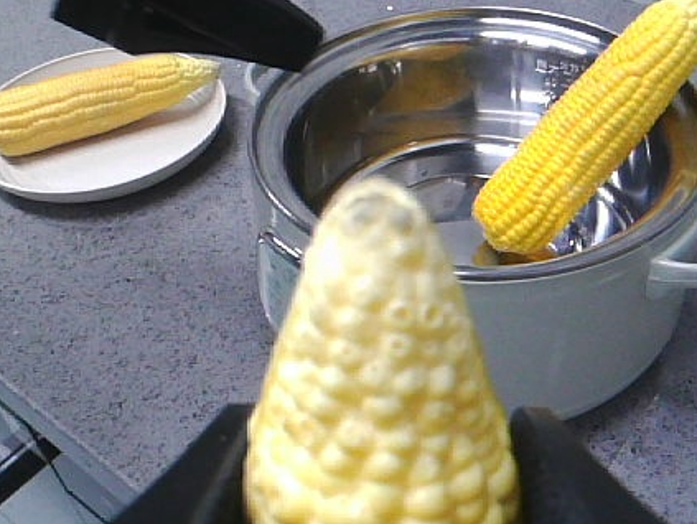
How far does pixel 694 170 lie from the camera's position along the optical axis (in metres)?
0.385

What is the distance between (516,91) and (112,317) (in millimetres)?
290

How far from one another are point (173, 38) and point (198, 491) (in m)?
0.248

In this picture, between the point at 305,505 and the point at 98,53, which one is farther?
the point at 98,53

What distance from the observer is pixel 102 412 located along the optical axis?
46.7 cm

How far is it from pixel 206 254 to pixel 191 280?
25 millimetres

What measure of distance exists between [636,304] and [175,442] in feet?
0.827

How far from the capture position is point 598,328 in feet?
1.206

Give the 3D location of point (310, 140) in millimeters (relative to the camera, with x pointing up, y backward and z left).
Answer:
(70, -470, 22)

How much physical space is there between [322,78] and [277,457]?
400 mm

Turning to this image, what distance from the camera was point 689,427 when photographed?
0.428 metres

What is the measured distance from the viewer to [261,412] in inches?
3.99

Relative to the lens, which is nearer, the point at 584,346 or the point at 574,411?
the point at 584,346

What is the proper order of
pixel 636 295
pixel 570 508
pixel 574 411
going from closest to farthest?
1. pixel 570 508
2. pixel 636 295
3. pixel 574 411

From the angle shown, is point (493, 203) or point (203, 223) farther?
point (203, 223)

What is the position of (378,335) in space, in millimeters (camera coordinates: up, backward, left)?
(-8, -90, -3)

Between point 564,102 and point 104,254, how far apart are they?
31.9 centimetres

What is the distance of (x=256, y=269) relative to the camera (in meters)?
0.539

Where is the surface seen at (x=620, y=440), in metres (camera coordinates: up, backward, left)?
(-0.095, -0.425, -0.144)

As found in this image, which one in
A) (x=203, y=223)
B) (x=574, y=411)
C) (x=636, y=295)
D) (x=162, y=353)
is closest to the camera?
(x=636, y=295)

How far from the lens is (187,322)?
0.511 m

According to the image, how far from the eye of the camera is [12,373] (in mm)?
494

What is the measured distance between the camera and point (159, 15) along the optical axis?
0.980 feet
